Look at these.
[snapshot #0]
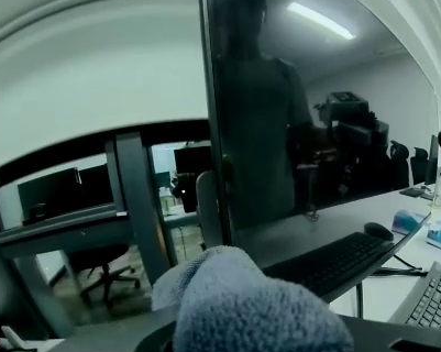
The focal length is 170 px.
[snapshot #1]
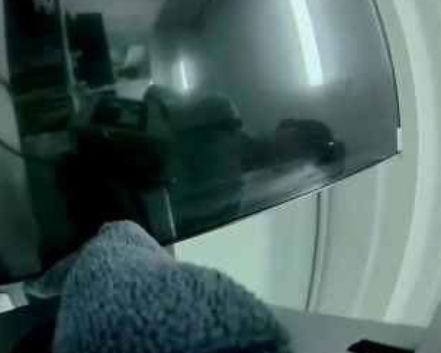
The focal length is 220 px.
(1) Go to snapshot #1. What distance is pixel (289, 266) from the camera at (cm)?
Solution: About 86.9 centimetres.
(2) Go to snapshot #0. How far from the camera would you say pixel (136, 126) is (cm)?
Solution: About 46.5 centimetres.
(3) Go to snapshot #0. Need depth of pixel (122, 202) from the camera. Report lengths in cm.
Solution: About 48.8 centimetres.
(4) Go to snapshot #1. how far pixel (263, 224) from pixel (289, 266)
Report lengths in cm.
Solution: About 27.1 centimetres.
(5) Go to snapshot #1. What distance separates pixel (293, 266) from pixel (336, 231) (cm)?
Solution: About 22.6 centimetres.
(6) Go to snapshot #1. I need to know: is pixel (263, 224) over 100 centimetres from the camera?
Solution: Nope.
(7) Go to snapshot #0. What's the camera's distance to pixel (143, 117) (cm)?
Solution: About 45.9 centimetres.
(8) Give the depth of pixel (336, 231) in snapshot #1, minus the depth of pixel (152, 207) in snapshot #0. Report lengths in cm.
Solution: 42.9 centimetres.
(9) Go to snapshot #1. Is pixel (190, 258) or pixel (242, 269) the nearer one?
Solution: Pixel (190, 258).
